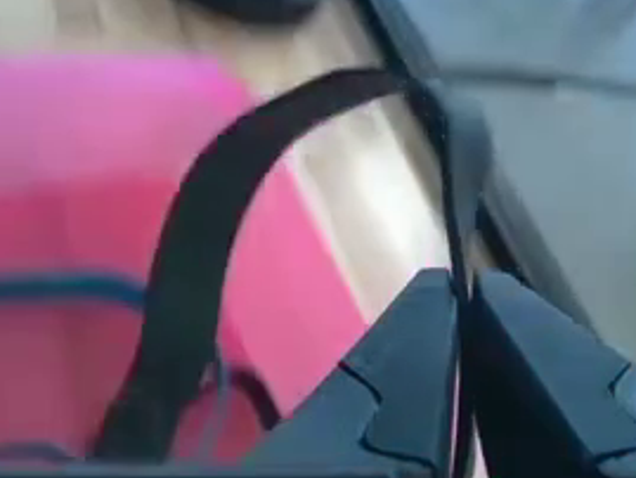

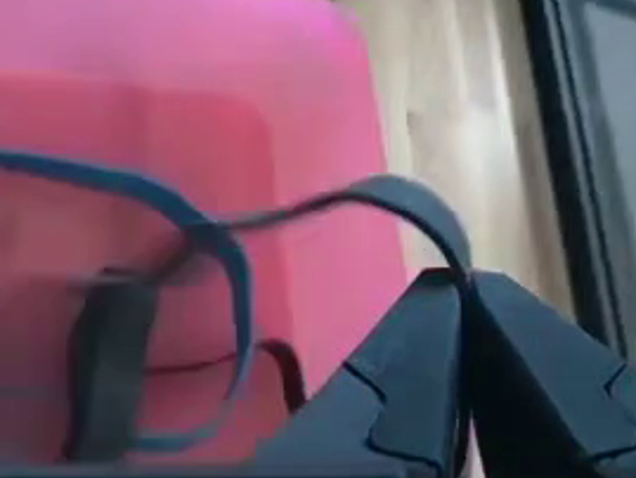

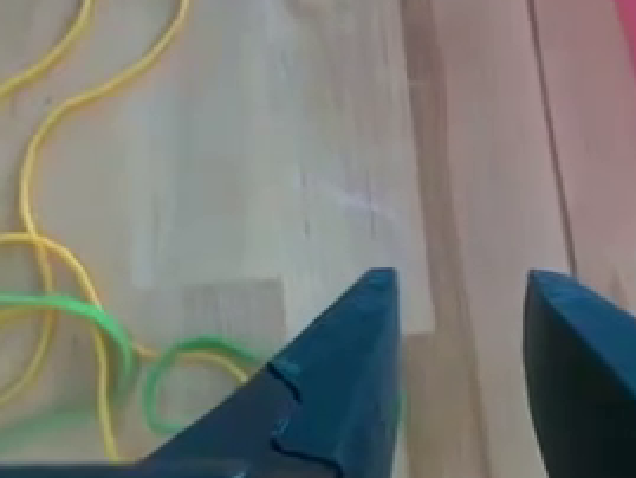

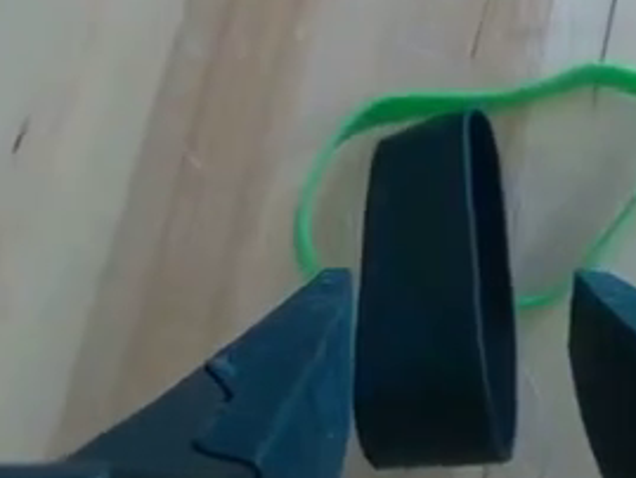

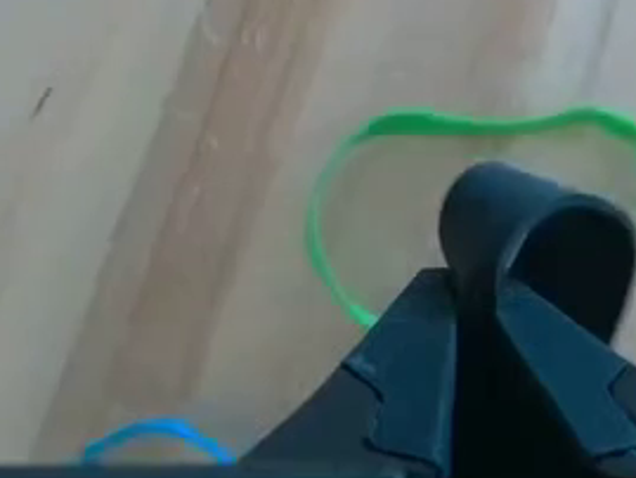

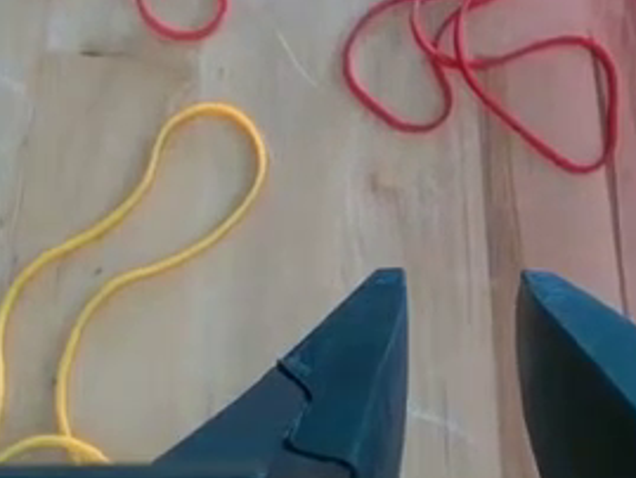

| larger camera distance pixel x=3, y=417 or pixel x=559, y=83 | Pixel x=559, y=83. |
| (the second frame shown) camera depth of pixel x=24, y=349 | 274 mm. |
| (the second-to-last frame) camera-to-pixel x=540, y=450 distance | 73 mm. |
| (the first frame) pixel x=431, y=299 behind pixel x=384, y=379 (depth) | 20 mm. |
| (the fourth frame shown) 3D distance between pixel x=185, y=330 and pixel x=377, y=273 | 45 mm. |
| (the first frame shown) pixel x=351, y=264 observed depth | 397 mm. |
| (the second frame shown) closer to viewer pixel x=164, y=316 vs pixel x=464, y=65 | Pixel x=164, y=316. |
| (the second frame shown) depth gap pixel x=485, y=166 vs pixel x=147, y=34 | 111 mm. |
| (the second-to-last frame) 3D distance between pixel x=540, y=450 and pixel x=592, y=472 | 13 mm. |
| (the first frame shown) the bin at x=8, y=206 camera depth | 333 mm. |
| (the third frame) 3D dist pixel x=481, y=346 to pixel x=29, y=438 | 128 mm. |
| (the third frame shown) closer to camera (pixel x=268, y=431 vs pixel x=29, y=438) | Pixel x=268, y=431. |
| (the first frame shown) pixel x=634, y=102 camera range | 2617 mm. |
